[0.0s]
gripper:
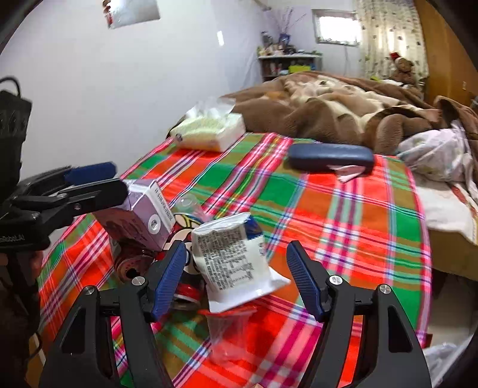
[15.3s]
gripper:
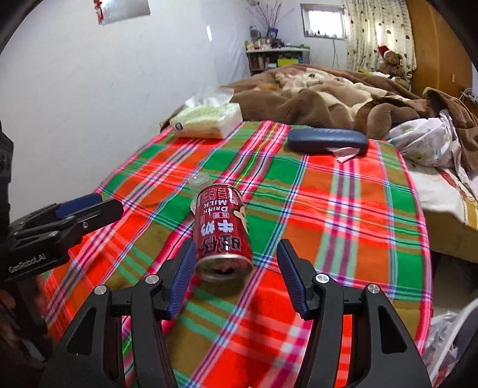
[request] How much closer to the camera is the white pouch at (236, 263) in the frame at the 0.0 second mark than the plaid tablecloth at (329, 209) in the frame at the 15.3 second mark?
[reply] 72 mm
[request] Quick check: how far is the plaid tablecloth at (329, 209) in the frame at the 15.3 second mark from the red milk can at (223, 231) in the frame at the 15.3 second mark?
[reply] 131 mm
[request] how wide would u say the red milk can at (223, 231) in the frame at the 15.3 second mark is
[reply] 45 mm
